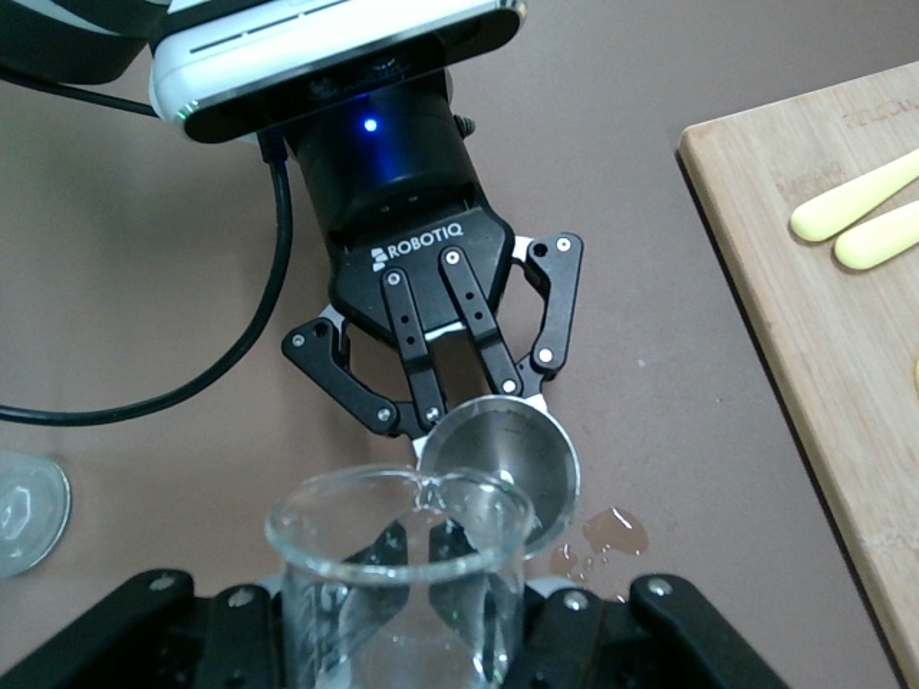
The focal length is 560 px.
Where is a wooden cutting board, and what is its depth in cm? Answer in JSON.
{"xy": [837, 330], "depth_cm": 27.7}
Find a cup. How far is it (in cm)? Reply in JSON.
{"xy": [404, 574], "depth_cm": 9.8}
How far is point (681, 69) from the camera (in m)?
0.356
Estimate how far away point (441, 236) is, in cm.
19.7
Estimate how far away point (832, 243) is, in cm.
29.0
